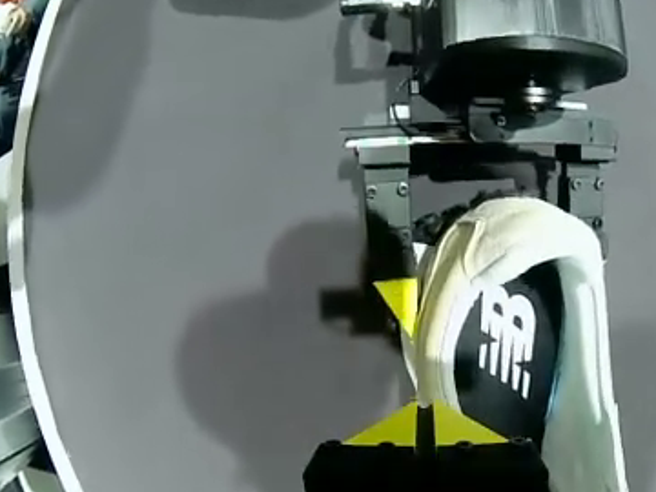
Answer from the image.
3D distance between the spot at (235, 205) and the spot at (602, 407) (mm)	231
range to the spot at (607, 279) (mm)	206
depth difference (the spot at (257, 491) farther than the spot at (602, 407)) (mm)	111
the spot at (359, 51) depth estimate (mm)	238
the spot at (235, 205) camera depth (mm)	243
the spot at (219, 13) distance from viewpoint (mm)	256
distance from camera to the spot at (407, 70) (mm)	232
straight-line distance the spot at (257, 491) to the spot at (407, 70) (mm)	305
